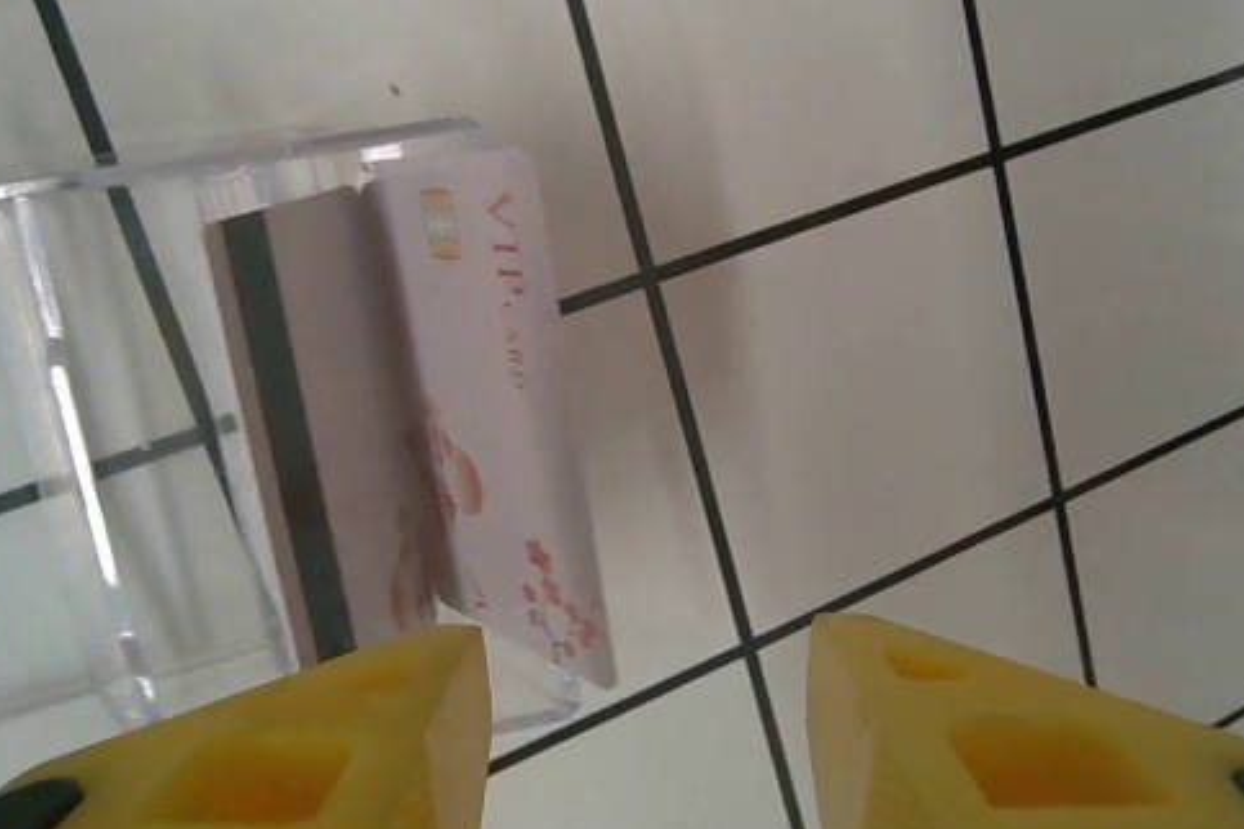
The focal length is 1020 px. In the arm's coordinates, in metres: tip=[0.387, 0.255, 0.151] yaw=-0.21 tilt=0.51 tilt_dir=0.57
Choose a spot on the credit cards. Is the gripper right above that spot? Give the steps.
Credit cards: pixel (475, 413)
Going straight down, the gripper lands at: (444, 438)
Offset right in the image ≈ 0.004 m
Offset up in the image ≈ 0.005 m
Image right, in the arm's axes = (cos(yaw), sin(yaw)) = (cos(-0.21), sin(-0.21)) = (0.978, -0.208)
Image up, in the arm's axes = (-sin(yaw), cos(yaw)) = (0.208, 0.978)
Move = offset right × image right + offset up × image up = 0.004 × (0.978, -0.208) + 0.005 × (0.208, 0.978) = (0.005, 0.004) m
Target = tip + move = (0.387, 0.255) + (0.005, 0.004) = (0.392, 0.259) m
Length of the move = √(0.005² + 0.004²) = 0.006 m
Lined up (within 0.02 m)? 0.006 < 0.02, so yes
